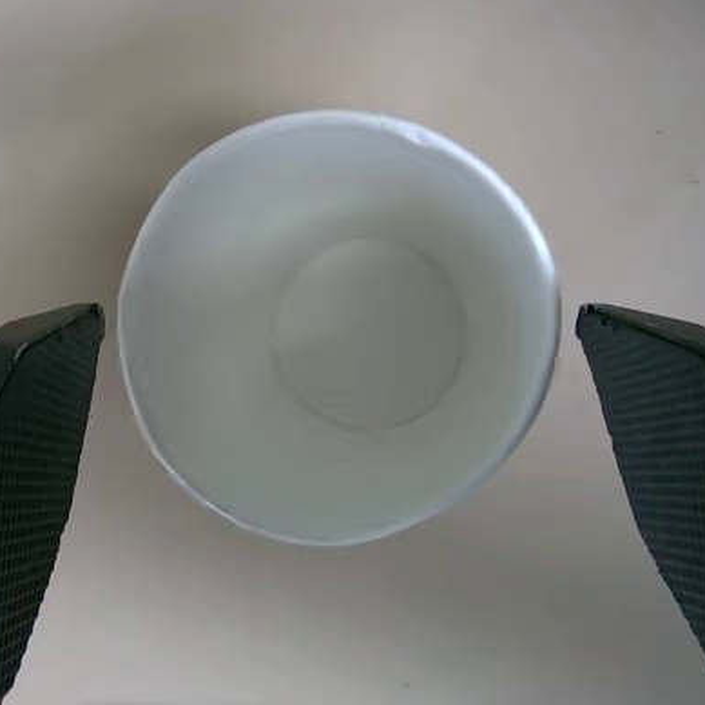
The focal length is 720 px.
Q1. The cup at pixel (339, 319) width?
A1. 7.5 centimetres

